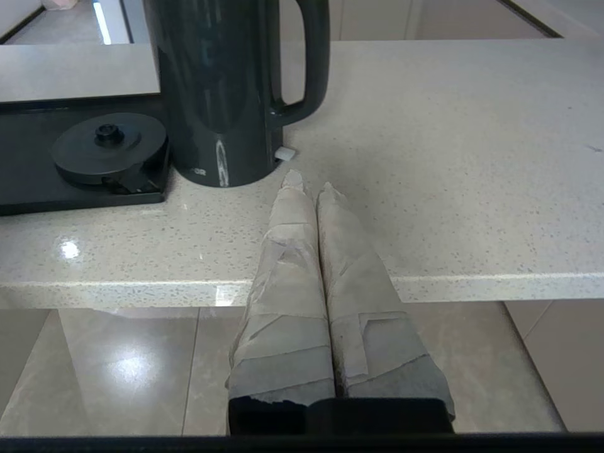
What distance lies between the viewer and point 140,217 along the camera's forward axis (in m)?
0.414

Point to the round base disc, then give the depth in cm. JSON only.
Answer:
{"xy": [109, 148], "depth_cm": 45.8}

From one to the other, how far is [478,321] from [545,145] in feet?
2.933

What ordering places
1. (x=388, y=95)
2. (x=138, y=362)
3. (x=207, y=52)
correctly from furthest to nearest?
(x=138, y=362) > (x=388, y=95) > (x=207, y=52)

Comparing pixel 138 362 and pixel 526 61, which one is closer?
pixel 526 61

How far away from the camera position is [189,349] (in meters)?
1.193

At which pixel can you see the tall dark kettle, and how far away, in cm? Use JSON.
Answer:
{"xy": [227, 82], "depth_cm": 38.1}

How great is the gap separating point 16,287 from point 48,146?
0.220m

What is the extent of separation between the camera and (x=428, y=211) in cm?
44.8

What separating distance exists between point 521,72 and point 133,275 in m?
0.695

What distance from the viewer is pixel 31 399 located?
44.63 inches

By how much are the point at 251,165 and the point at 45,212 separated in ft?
0.737

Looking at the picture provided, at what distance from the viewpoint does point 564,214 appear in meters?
0.454

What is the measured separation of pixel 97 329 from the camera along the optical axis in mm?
1219

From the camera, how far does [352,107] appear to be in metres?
0.606

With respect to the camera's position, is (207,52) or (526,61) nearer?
(207,52)

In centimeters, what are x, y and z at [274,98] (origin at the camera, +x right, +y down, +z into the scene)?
(-2.9, -13.0, 41.2)

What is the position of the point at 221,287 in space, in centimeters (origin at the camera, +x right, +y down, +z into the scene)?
(-7.3, 5.5, 36.1)

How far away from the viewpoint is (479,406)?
113.9 cm
